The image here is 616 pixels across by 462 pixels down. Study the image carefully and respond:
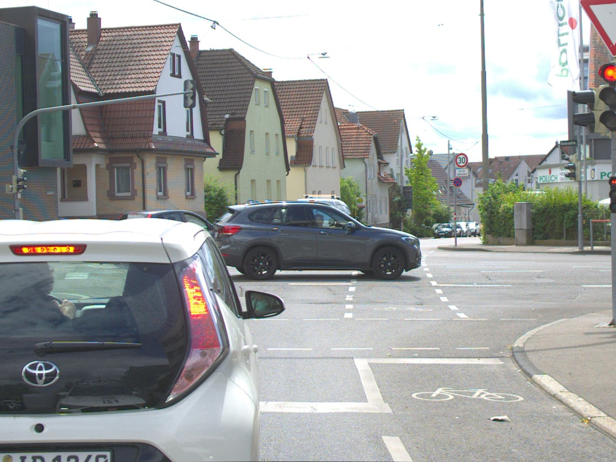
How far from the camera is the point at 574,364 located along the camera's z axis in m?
12.6

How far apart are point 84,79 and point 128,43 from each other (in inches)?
198

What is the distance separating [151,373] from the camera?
4.85m

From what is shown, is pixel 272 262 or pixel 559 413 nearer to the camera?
pixel 559 413

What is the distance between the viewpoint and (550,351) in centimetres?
1393

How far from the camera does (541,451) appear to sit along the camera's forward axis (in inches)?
338

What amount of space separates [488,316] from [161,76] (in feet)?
149

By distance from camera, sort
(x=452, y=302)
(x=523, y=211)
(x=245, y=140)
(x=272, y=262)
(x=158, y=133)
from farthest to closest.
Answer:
(x=245, y=140)
(x=158, y=133)
(x=523, y=211)
(x=272, y=262)
(x=452, y=302)

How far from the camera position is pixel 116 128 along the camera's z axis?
62.4 meters

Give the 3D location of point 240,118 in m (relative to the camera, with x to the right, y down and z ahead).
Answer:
(-3.84, -6.42, 75.53)

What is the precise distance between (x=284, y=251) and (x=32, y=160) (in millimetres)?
23050

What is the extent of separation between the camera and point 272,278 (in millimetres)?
27077

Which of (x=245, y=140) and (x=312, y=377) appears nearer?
(x=312, y=377)

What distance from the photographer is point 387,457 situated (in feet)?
26.8

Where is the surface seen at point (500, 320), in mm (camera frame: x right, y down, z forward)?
(2690, 1244, 18475)

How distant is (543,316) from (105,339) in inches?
590

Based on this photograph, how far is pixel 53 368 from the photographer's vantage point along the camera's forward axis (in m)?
4.87

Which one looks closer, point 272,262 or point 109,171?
point 272,262

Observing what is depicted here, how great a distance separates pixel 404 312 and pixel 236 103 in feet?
188

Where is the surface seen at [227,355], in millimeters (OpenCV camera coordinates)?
(-311, 478, 5099)

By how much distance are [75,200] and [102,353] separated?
57503 mm

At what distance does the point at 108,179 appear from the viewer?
62588 millimetres

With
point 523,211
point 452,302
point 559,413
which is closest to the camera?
point 559,413
